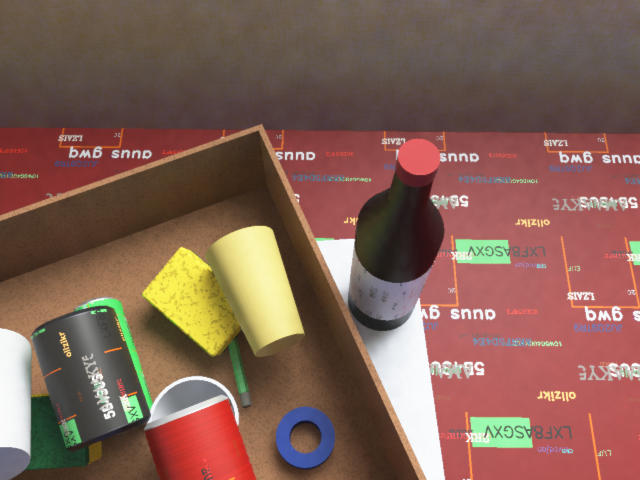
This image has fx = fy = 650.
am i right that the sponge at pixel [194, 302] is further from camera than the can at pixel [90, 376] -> Yep
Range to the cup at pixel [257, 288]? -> I'd estimate 0.614 meters.
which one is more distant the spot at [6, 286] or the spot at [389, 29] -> The spot at [389, 29] is farther.
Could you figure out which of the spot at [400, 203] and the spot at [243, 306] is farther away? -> The spot at [243, 306] is the more distant one.
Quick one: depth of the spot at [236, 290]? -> Somewhere near 0.620 meters.
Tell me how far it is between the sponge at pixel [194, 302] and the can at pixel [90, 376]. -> That's roughly 0.152 meters.
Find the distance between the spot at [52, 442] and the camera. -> Depth: 0.602 meters.
